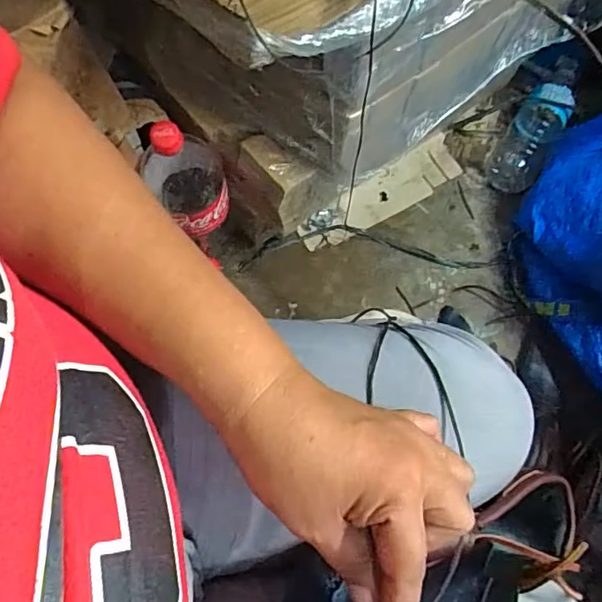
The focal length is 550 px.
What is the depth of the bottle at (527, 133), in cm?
90.5
